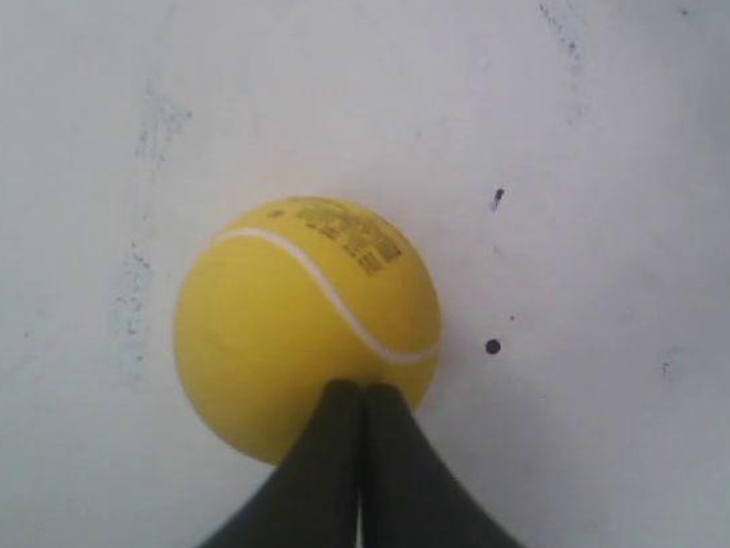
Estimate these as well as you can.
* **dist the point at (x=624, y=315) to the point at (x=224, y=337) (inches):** 4.6
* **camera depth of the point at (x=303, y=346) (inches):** 4.7
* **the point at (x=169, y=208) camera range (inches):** 6.7
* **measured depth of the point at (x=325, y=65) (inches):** 6.5
